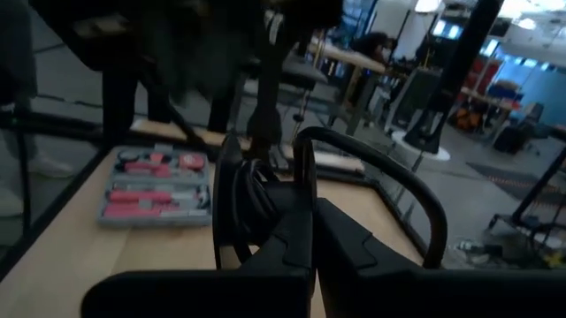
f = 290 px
For this photo, is the spot at pixel (153, 180) or the spot at pixel (526, 102) closer to the camera? Answer in JSON.
=> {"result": "spot at pixel (153, 180)"}
Which is further into the scene, the spot at pixel (352, 72) or the spot at pixel (451, 91)? Answer in JSON.
=> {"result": "spot at pixel (352, 72)"}
Is the spot at pixel (149, 223) nearer to the camera than the spot at pixel (85, 102), or the other way round? Answer in JSON.
=> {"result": "spot at pixel (149, 223)"}
